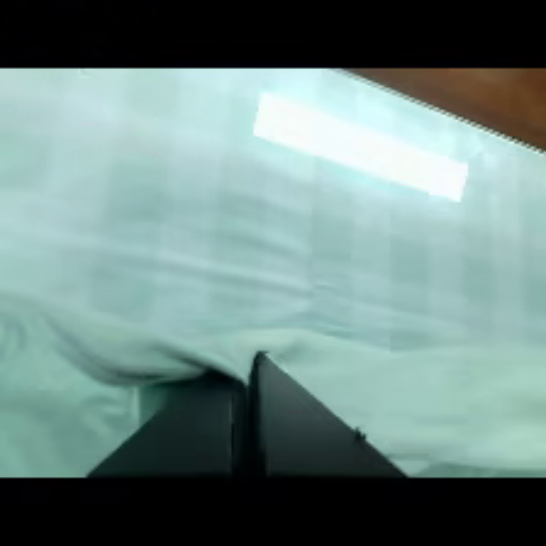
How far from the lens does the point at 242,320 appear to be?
1.344ft

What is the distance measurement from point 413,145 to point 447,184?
48 mm

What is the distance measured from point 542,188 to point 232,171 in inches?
13.79

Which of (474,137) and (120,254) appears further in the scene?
(474,137)

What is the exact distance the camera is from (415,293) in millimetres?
489

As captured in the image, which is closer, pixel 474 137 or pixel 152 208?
pixel 152 208

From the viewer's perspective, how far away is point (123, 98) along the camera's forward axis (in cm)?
40.6

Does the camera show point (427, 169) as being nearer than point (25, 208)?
No

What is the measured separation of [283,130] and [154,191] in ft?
0.410

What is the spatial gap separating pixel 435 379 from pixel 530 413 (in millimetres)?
110

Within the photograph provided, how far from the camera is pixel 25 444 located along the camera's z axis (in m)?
0.329

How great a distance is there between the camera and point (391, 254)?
487mm

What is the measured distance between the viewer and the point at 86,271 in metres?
0.367

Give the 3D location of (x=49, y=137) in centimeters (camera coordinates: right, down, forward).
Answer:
(-13.1, -9.3, 37.6)

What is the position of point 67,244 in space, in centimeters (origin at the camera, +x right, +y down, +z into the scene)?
(-11.7, -2.3, 36.5)

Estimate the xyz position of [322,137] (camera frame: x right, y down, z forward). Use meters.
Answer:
(0.056, -0.119, 0.480)

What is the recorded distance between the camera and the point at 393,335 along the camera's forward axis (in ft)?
1.532

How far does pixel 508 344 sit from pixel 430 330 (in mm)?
90

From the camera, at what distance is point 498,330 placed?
0.522m

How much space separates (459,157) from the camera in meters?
0.551

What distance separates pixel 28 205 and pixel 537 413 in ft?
1.480
